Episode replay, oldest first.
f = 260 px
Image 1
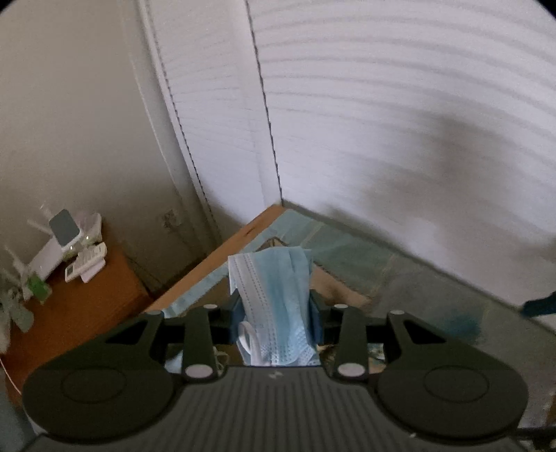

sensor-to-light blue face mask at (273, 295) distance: 13.1 cm
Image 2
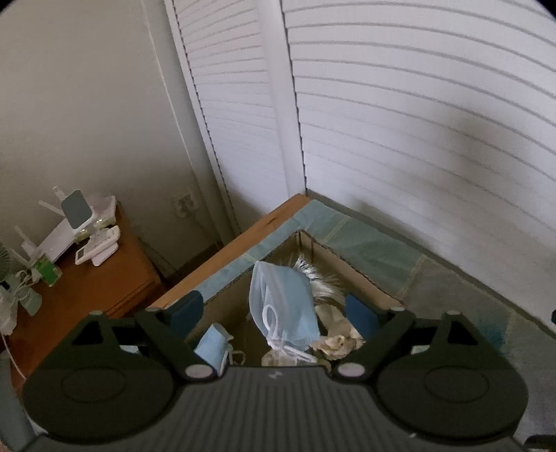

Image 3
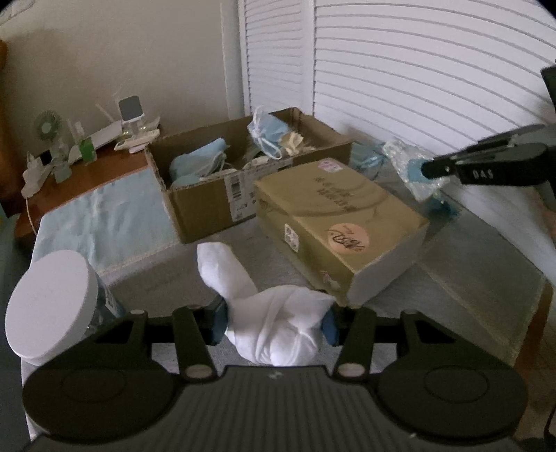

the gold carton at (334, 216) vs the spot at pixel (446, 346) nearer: The spot at pixel (446, 346)
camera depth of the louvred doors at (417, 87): 30.0 cm
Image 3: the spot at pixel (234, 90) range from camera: 89.0 cm
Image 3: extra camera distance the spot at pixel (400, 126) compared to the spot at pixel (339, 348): 18.8 cm
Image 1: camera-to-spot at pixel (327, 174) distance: 37.1 cm
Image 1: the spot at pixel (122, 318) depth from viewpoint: 41.3 cm
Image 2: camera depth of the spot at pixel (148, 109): 64.4 cm
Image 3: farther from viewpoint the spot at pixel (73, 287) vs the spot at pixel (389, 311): The spot at pixel (389, 311)
